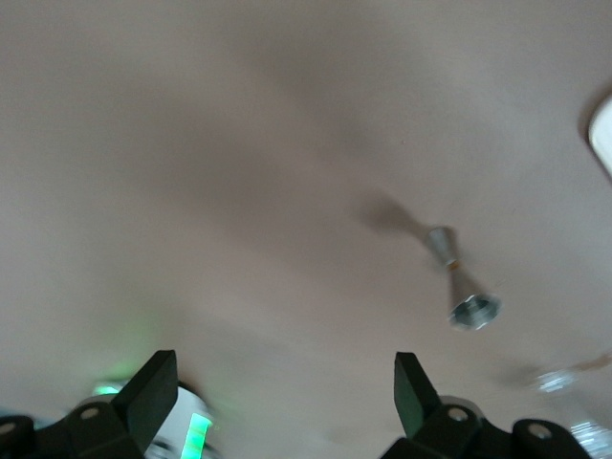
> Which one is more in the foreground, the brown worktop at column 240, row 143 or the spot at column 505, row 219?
the brown worktop at column 240, row 143
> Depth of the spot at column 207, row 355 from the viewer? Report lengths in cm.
roughly 56.5 cm
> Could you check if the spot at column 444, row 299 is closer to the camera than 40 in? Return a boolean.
true
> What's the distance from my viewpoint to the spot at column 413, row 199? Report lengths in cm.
roughly 40.6 cm
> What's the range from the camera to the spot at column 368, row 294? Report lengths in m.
roughly 0.500 m
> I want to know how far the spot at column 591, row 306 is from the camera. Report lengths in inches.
roughly 21.6 in
